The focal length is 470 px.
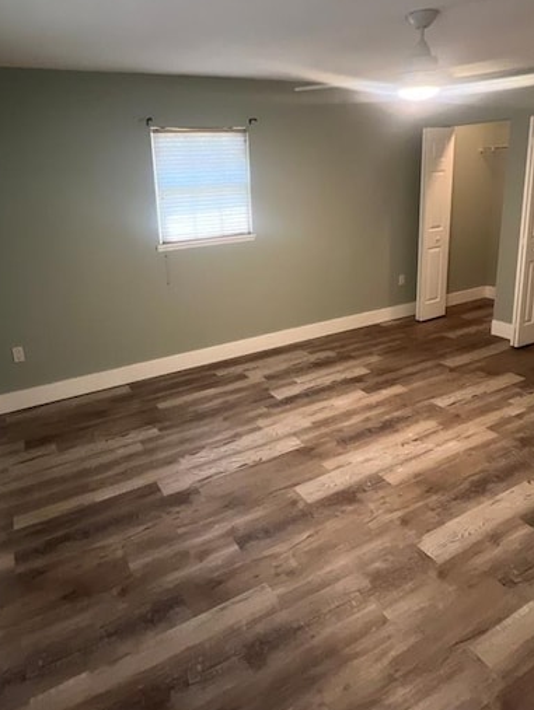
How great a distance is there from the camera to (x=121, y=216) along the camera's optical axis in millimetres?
3520

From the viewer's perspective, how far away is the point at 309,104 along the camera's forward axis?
155 inches

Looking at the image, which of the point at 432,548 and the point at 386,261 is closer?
the point at 432,548

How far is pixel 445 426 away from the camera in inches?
125

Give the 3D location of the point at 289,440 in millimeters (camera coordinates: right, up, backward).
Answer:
(139, -504, -3113)

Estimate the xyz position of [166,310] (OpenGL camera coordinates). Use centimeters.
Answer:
(-85, 41, -394)

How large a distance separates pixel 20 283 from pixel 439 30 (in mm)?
3141

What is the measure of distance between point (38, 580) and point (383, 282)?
3959 mm

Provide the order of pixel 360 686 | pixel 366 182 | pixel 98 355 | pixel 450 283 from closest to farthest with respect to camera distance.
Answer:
pixel 360 686
pixel 98 355
pixel 366 182
pixel 450 283

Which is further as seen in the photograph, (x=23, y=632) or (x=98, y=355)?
(x=98, y=355)

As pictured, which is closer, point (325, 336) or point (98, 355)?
point (98, 355)

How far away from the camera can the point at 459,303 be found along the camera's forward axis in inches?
218

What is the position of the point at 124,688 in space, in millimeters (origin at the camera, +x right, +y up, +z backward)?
(-487, -1103, -1788)

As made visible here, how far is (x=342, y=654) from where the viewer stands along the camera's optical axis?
1871 mm

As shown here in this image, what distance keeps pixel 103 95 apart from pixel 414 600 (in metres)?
3.53

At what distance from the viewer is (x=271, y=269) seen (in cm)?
431

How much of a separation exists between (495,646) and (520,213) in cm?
345

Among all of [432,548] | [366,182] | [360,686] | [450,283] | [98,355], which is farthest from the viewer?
[450,283]

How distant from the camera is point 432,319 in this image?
5.13m

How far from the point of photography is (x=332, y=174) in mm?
4285

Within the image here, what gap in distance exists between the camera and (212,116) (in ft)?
11.8

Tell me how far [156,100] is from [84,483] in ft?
8.91

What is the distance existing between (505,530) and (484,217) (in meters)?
4.09
